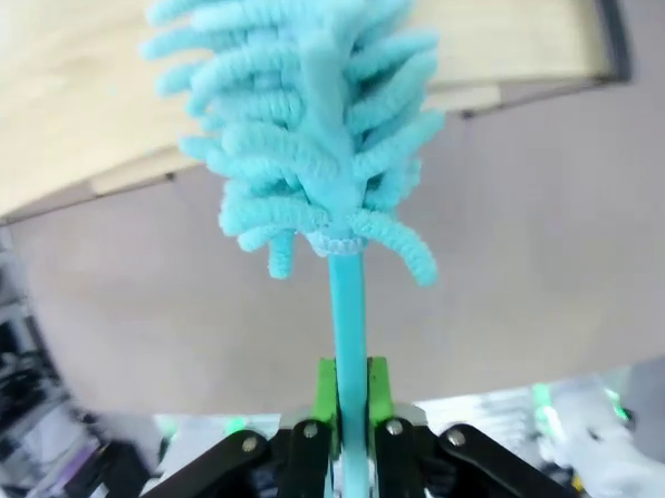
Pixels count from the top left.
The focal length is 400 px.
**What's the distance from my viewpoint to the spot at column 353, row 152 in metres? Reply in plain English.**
Roughly 0.103 meters.

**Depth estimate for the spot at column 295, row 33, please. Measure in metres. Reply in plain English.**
I'd estimate 0.096 meters.

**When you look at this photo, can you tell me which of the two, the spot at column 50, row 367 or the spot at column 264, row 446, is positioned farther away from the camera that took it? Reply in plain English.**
The spot at column 50, row 367, by depth.

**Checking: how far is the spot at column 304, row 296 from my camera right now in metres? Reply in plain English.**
It's about 0.546 meters away.

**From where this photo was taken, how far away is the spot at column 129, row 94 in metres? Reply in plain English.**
Somewhere near 0.155 meters.

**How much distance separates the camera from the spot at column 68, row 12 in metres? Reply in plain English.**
Its depth is about 0.147 meters.

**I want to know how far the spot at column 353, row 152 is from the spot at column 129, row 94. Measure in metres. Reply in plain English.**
Just about 0.118 meters.

